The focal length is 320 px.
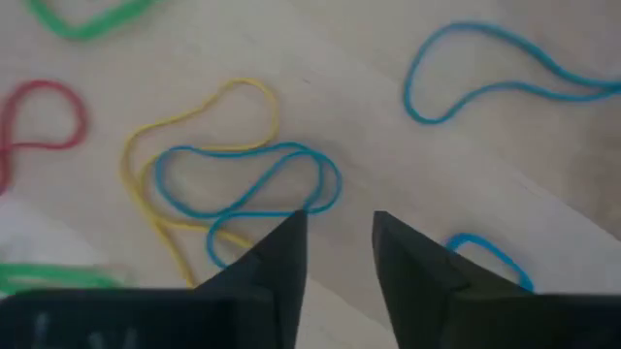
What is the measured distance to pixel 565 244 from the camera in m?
0.14

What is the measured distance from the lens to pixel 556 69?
0.13m

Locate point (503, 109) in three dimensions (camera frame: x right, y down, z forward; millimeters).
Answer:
(82, -28, 132)

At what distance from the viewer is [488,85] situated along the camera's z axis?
0.429 ft

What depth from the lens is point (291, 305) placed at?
6.8 centimetres

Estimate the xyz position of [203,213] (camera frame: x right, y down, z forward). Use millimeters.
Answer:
(-48, 18, 143)

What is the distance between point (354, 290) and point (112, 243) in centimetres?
11.5

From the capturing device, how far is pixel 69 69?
0.14 meters

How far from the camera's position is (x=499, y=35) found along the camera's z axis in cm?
12.7

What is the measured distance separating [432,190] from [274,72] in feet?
0.28

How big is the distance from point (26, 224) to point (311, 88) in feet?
0.48

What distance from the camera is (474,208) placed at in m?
0.14

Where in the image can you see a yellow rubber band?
[163, 122]

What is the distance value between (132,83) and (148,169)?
38 mm

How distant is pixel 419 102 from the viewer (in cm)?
13.3

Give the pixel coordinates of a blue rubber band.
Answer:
(243,184)
